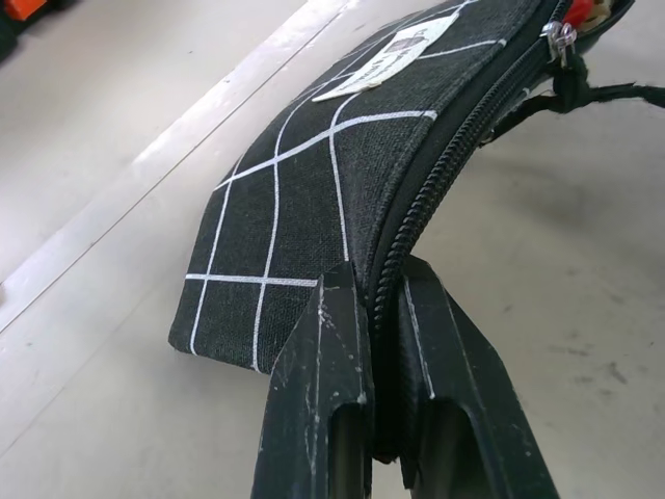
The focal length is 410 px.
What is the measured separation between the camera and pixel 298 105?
6.37 inches

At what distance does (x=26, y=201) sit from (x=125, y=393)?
0.115m

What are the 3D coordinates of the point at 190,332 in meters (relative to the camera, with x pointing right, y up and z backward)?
(-0.053, -0.031, -0.153)

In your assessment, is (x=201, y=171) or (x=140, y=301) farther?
(x=201, y=171)

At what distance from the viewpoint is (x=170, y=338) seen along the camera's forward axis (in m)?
0.162

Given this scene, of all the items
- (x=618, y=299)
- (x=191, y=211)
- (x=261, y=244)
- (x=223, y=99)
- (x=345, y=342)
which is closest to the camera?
(x=345, y=342)

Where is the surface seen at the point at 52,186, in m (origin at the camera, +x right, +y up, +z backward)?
(-0.140, 0.032, -0.203)

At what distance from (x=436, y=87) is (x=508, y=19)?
0.036 meters

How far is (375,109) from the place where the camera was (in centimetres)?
10.7

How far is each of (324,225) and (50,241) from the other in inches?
5.82

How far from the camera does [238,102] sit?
225 mm

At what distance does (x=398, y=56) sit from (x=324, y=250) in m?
0.072

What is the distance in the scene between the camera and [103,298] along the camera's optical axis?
0.174 metres

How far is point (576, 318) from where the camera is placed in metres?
0.159

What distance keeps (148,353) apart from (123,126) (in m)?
0.130

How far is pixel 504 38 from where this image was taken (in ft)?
0.330

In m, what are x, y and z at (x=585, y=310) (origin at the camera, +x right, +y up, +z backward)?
(0.100, -0.024, -0.161)

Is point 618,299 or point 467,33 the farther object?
point 618,299

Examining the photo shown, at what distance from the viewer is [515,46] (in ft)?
0.330

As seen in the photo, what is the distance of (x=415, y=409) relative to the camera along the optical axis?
0.197 feet

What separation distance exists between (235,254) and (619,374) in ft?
0.484

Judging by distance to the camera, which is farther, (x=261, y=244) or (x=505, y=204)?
(x=505, y=204)

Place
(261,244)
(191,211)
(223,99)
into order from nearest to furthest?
(261,244) → (191,211) → (223,99)
